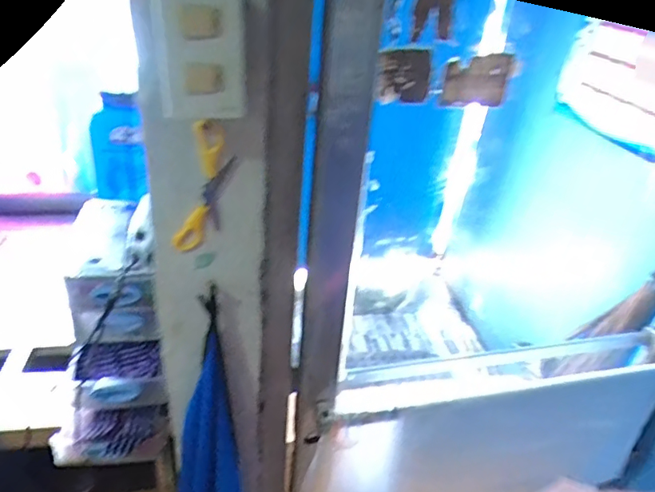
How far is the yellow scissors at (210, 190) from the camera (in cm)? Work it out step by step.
Edges: (211, 120), (187, 252)
Real size parallel to the image plane ~ 14.5 cm
Size in the image = sqrt((211 - 187)**2 + (252 - 120)**2) = 134 px
Focal length ~ 500 px
Distance from the camera = focal length * real size / size in the image = 500 * 14.5 / 134 = 54.1 cm
